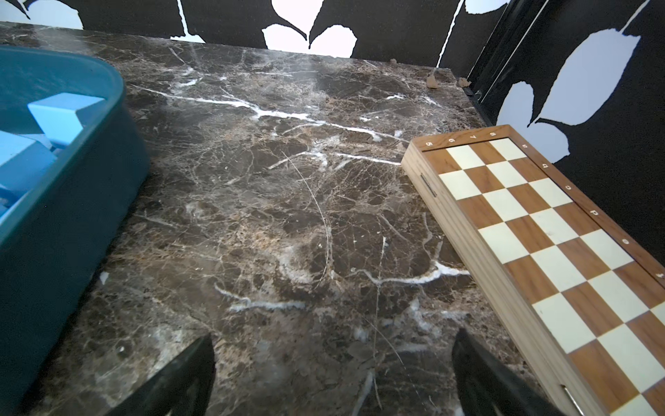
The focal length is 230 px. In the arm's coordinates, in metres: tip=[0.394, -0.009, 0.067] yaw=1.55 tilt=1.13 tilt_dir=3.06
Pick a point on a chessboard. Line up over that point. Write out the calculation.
Chessboard: pixel (571, 283)
Where the gripper would land: (319, 366)
Error right in the image ≈ 0.163 m
Error up in the image ≈ 0.043 m
Image right, in the arm's axes = (cos(yaw), sin(yaw)) = (cos(1.55), sin(1.55)) = (0.021, 1.000)
Image up, in the arm's axes = (-sin(yaw), cos(yaw)) = (-1.000, 0.021)
Move = error right · image right + error up · image up = 0.163 · (0.021, 1.000) + 0.043 · (-1.000, 0.021) = (-0.040, 0.164) m
Goal = tip + move = (0.394, -0.009) + (-0.040, 0.164) = (0.354, 0.155) m
Length of the move = √((-0.040)² + 0.164²) = 0.169 m
Lined up before moving (within 0.02 m)? 0.169 ≥ 0.02, so no
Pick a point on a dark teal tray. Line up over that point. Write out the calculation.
Dark teal tray: pixel (59, 227)
Where the gripper would land: (319, 366)
Error right in the image ≈ -0.135 m
Error up in the image ≈ 0.046 m
Image right, in the arm's axes = (cos(yaw), sin(yaw)) = (cos(1.55), sin(1.55)) = (0.021, 1.000)
Image up, in the arm's axes = (-sin(yaw), cos(yaw)) = (-1.000, 0.021)
Move = error right · image right + error up · image up = -0.135 · (0.021, 1.000) + 0.046 · (-1.000, 0.021) = (-0.049, -0.134) m
Goal = tip + move = (0.394, -0.009) + (-0.049, -0.134) = (0.345, -0.143) m
Length of the move = √((-0.049)² + (-0.134)²) = 0.143 m
Lined up before moving (within 0.02 m)? 0.143 ≥ 0.02, so no
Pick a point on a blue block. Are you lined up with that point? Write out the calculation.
Blue block: pixel (61, 113)
Where the gripper would land: (319, 366)
Error right in the image ≈ -0.188 m
Error up in the image ≈ 0.130 m
Image right, in the arm's axes = (cos(yaw), sin(yaw)) = (cos(1.55), sin(1.55)) = (0.021, 1.000)
Image up, in the arm's axes = (-sin(yaw), cos(yaw)) = (-1.000, 0.021)
Move = error right · image right + error up · image up = -0.188 · (0.021, 1.000) + 0.130 · (-1.000, 0.021) = (-0.134, -0.185) m
Goal = tip + move = (0.394, -0.009) + (-0.134, -0.185) = (0.260, -0.194) m
Length of the move = √((-0.134)² + (-0.185)²) = 0.228 m
Lined up (within 0.02 m)? 0.228 ≥ 0.02, so no
